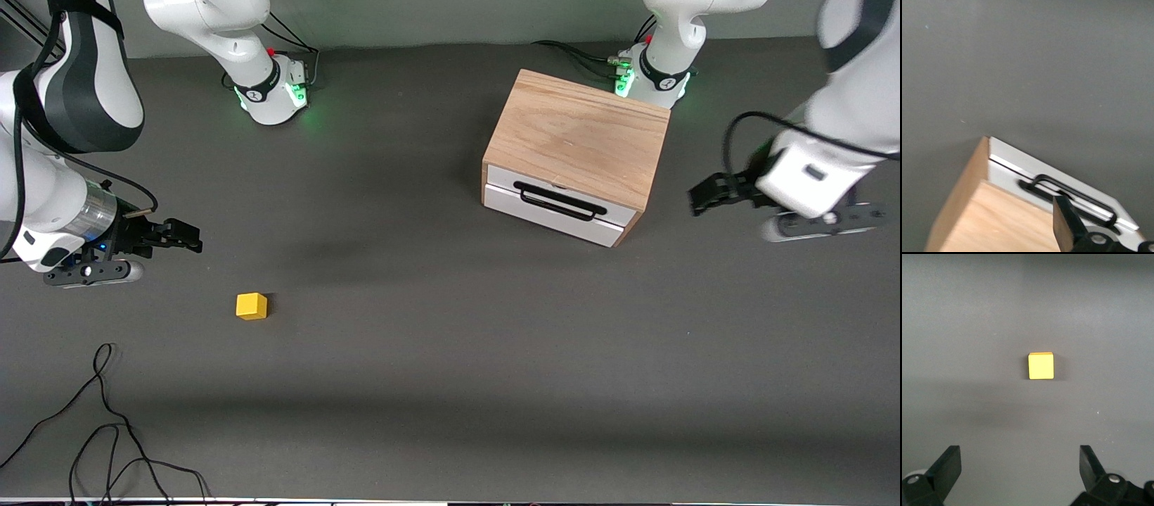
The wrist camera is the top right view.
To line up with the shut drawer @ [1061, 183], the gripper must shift right.
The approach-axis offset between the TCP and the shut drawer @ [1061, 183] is 0.276 m.
